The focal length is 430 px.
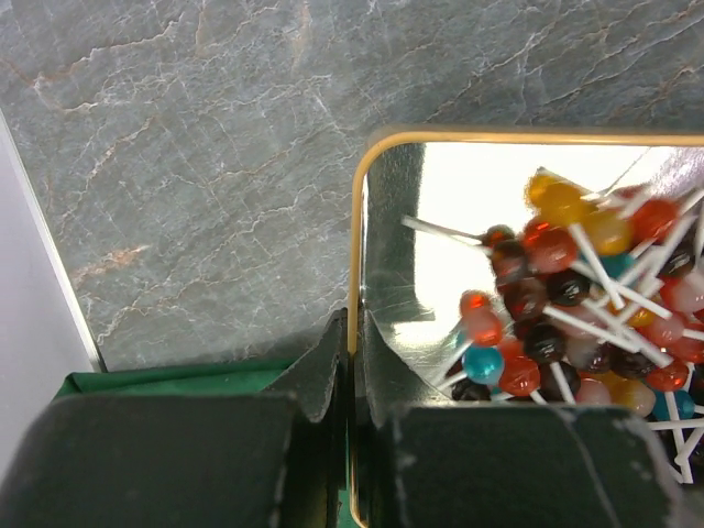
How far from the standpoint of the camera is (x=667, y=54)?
0.147m

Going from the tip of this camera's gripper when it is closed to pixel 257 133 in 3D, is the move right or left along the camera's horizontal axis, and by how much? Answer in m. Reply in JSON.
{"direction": "left", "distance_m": 0.046}

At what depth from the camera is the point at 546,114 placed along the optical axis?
164 mm

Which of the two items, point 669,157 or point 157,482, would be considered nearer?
point 157,482

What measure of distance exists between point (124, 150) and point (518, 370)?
0.221 metres

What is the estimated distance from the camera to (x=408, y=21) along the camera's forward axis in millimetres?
168

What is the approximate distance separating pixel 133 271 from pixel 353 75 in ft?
0.562

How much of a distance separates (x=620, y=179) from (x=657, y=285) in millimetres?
40

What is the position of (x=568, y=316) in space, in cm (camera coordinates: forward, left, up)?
(16.0, -7.8, -1.9)

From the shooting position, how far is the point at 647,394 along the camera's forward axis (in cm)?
16.5

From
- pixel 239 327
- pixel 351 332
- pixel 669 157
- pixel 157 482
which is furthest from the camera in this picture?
pixel 239 327

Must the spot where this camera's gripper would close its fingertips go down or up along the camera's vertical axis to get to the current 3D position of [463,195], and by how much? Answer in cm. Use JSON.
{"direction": "up", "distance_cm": 4.4}

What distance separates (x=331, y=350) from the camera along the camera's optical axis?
10.3cm

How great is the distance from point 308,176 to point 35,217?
0.618 ft

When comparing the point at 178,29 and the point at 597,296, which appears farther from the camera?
the point at 178,29

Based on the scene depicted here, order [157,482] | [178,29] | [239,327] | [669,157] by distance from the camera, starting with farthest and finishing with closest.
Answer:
1. [239,327]
2. [178,29]
3. [669,157]
4. [157,482]

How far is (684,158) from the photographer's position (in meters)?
0.143

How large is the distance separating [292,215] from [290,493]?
0.178 metres

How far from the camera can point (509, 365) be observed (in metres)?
0.169

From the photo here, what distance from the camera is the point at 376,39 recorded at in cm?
17.4

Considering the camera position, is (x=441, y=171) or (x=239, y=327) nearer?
(x=441, y=171)

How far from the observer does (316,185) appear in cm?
20.2

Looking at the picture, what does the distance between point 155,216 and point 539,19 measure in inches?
8.04

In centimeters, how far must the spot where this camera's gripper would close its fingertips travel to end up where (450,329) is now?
5.4

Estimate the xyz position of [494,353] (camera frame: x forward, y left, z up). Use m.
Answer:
(0.170, -0.054, -0.035)

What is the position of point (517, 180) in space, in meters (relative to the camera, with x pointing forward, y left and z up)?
(0.154, -0.057, 0.030)

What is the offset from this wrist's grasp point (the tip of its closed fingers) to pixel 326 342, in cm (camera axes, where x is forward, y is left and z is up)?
(-4.0, 0.7, -0.1)
